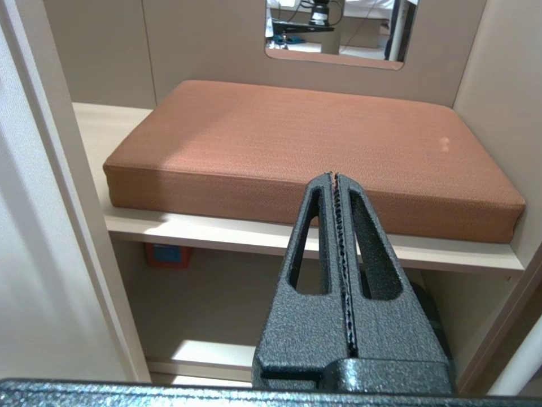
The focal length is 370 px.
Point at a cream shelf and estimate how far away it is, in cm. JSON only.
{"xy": [217, 229], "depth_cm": 59.8}
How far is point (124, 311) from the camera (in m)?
0.589
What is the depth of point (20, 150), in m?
0.384
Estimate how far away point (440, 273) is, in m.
0.929
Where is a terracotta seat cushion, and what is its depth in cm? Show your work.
Pixel: (307, 147)
Opposite edges: (123, 140), (505, 176)
Size in the image = √((505 − 123)² + (176 − 140)²) = 384 px
True size ≈ 67.3 cm
Depth = focal length × true size ÷ size in the image = 370 × 67.3 ÷ 384 = 64.8 cm
